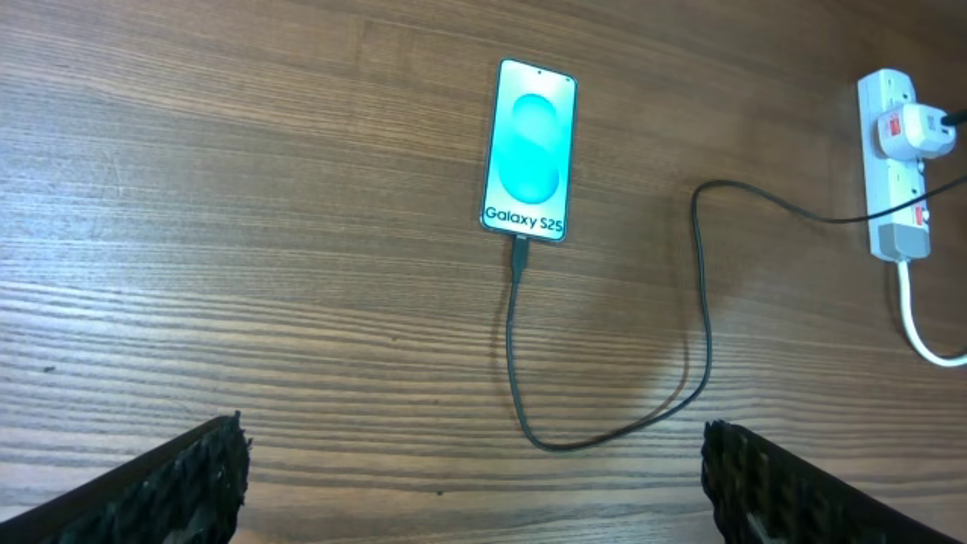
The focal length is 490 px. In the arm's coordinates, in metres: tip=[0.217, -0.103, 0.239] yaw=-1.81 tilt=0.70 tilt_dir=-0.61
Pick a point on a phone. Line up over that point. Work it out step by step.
Phone: at (532, 130)
Spot straight below the gripper: (370, 388)
Error right in the picture ~ 0.115 m
Error up in the picture ~ 0.203 m
Picture right, in the arm's axes = (cos(yaw), sin(yaw)) = (cos(-1.81), sin(-1.81)) = (-0.237, -0.972)
Picture up, in the arm's axes = (-sin(yaw), cos(yaw)) = (0.972, -0.237)
Move = error right * picture right + error up * picture up = 0.115 * (-0.237, -0.972) + 0.203 * (0.972, -0.237) = (0.170, -0.160) m
Target = tip + move = (0.217, -0.103) + (0.170, -0.160) = (0.387, -0.263) m
Distance to move = sqrt(0.170**2 + (-0.160)**2) = 0.233 m
Lined up already (within 0.02 m)? 0.233 >= 0.02, so no
